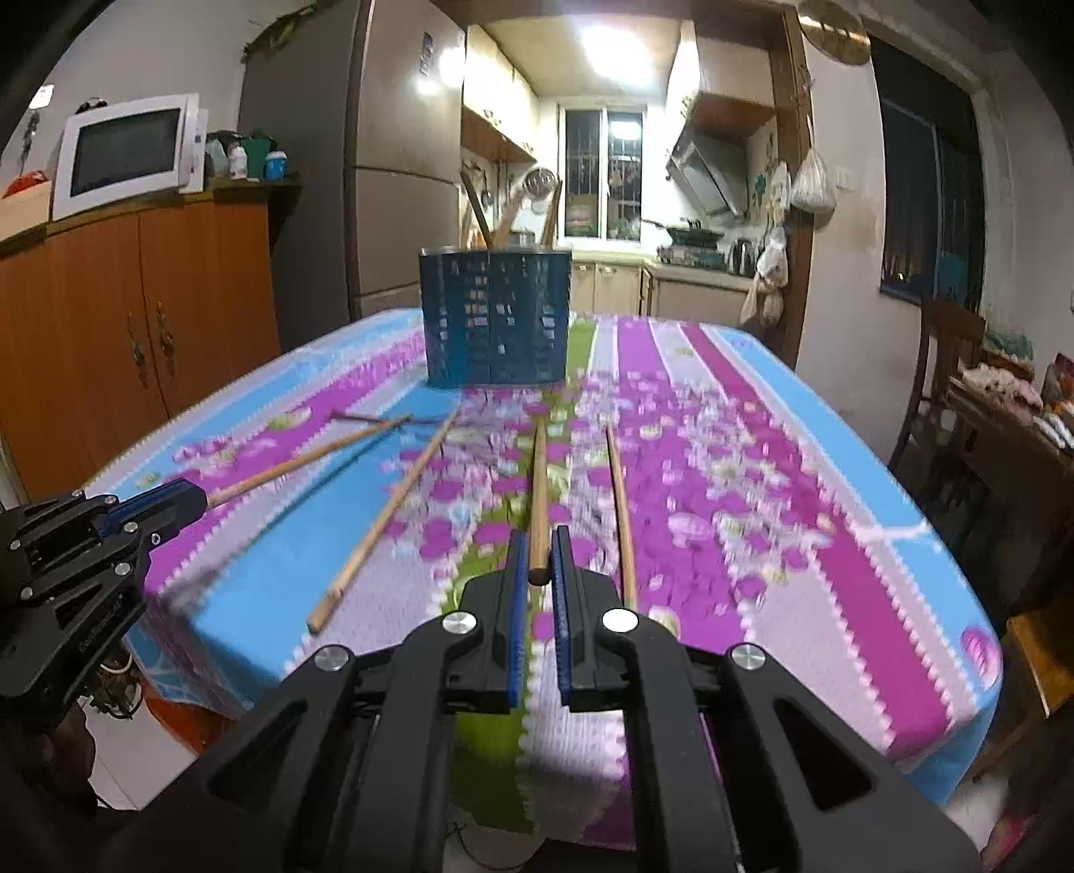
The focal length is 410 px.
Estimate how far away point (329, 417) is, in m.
0.357
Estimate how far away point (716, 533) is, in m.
0.222
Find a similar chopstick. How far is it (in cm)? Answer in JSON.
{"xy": [341, 583], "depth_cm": 17.6}
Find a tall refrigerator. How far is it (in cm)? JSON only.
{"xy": [352, 238], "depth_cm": 87.8}
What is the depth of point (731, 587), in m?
0.184
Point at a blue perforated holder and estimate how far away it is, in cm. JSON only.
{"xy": [497, 310], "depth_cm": 37.3}
